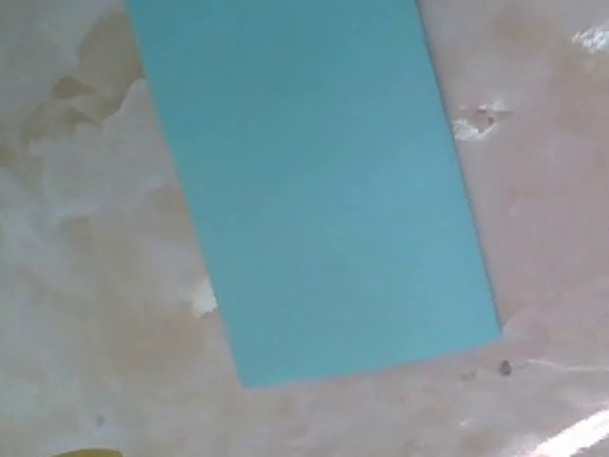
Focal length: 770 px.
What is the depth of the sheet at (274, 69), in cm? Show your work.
Real size ≈ 9.2 cm
Edges: (156, 101), (424, 30)
Apparent size = sqrt((424 - 156)^2 + (101 - 30)^2) = 277 px
Depth = focal length * real size / apparent size = 770 * 9.2 / 277 = 25.6 cm
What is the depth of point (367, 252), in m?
0.253
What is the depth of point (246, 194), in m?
0.256
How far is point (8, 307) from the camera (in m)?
0.277
